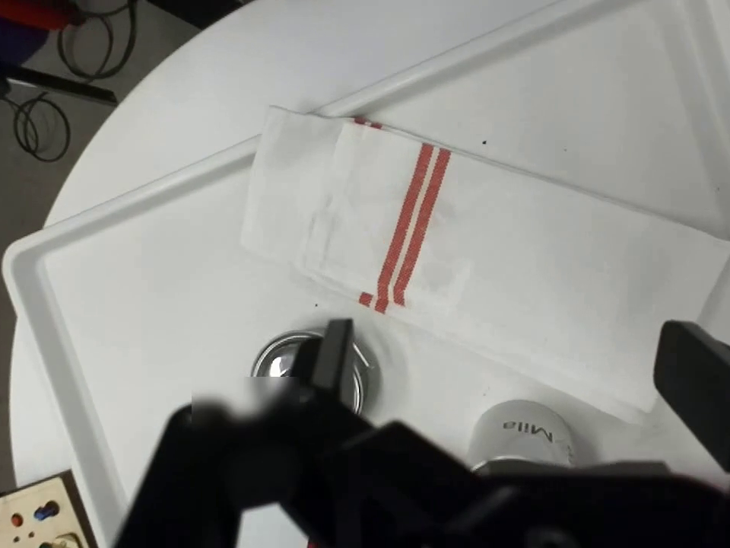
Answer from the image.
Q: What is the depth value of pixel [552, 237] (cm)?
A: about 42.4 centimetres
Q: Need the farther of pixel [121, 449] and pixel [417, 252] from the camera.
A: pixel [121, 449]
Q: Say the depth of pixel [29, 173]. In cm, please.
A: about 163.5 centimetres
